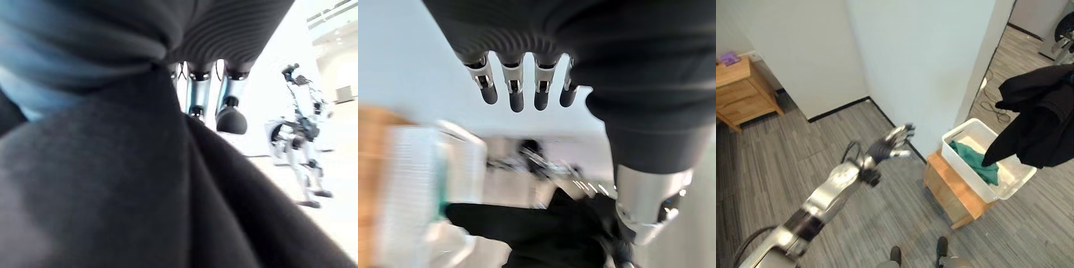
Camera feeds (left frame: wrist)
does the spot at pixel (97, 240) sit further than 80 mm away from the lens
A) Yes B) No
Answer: B) No
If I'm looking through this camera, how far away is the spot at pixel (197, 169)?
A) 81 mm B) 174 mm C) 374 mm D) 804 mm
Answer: A) 81 mm
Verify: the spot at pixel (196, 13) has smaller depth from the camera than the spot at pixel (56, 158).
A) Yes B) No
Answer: B) No
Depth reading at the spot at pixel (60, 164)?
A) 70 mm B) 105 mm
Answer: A) 70 mm
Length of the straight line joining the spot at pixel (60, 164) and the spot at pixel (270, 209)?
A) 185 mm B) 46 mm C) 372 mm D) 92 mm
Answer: D) 92 mm
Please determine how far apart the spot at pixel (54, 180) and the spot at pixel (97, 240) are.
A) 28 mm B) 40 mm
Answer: A) 28 mm
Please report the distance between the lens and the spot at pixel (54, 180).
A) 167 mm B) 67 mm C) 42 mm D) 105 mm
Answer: B) 67 mm
